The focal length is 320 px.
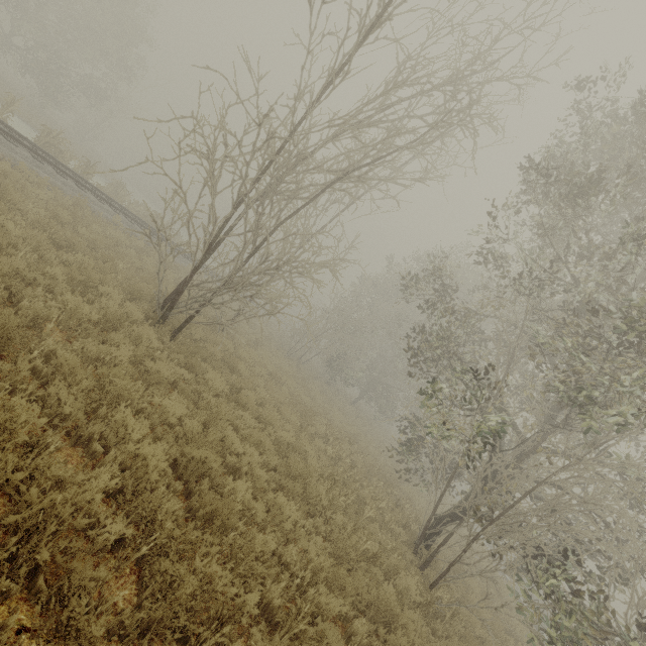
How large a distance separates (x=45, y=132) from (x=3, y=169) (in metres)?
9.62

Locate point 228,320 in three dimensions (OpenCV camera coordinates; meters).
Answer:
(-2.98, -0.08, 10.19)

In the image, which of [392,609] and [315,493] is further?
[315,493]

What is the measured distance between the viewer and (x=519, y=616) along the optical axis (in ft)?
40.8

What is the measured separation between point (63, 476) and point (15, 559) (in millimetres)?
695

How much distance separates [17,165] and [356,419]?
2254 centimetres

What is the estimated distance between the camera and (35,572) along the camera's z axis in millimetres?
2805

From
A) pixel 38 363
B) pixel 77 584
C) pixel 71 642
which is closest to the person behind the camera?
pixel 71 642

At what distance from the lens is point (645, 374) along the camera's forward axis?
592cm

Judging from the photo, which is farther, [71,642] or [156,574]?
[156,574]

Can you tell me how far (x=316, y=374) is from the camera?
26.9 m

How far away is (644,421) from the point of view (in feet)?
18.4

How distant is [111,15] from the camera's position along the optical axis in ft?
90.0

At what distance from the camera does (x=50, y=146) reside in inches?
666

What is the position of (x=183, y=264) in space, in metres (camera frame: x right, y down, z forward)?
(-9.05, -3.76, 20.91)

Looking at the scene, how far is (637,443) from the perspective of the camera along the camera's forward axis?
11.7 m

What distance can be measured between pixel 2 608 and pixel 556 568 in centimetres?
929

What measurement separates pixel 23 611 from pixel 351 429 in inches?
654

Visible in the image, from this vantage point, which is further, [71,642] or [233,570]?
[233,570]

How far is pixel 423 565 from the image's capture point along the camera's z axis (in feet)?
30.2

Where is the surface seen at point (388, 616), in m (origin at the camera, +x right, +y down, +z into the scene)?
(1.17, 5.27, 5.80)

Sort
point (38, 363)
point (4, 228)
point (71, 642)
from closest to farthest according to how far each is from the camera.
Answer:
point (71, 642)
point (38, 363)
point (4, 228)
